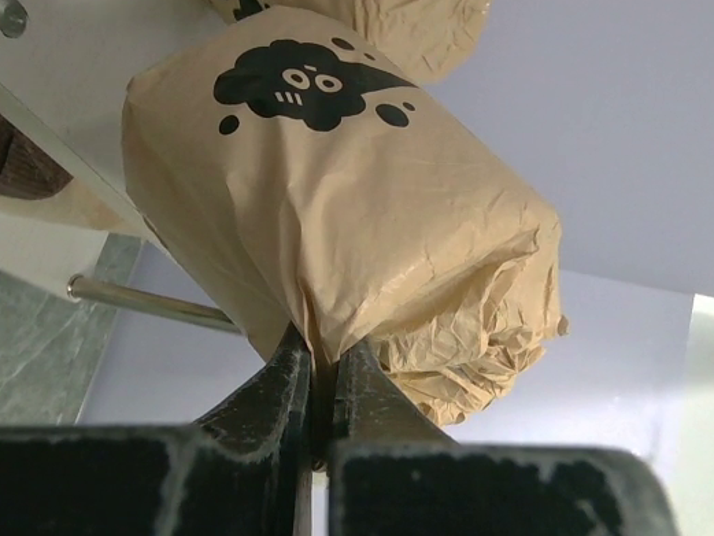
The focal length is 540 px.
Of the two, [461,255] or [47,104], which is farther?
[47,104]

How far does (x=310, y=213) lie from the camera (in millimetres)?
122

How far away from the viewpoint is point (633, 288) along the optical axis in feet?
2.845

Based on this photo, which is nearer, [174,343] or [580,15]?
[580,15]

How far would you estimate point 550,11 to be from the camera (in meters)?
0.440

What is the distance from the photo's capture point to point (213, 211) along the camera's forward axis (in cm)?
14.0

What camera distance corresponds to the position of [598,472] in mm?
32

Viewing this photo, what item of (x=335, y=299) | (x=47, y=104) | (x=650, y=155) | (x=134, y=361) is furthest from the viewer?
(x=134, y=361)

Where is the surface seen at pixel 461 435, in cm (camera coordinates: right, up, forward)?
(15.8, -25.4, 81.4)

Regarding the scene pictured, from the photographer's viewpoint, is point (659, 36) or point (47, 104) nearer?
point (47, 104)

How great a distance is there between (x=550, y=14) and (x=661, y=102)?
0.156 metres

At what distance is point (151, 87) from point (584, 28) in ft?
1.369

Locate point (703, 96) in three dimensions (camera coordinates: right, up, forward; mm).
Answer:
(320, 158, 490)

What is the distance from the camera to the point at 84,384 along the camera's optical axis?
0.802 metres

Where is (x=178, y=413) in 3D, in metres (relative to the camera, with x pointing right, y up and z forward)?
(-0.282, -0.230, 0.845)

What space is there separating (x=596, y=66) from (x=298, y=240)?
1.537 feet

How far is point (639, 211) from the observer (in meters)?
0.685

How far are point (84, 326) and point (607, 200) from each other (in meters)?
0.742

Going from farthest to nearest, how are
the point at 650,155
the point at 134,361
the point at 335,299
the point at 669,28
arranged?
the point at 134,361, the point at 650,155, the point at 669,28, the point at 335,299

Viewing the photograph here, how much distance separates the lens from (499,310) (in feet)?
0.482

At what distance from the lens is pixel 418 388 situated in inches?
6.03

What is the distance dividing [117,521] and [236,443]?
38 mm

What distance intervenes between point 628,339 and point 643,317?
0.045m
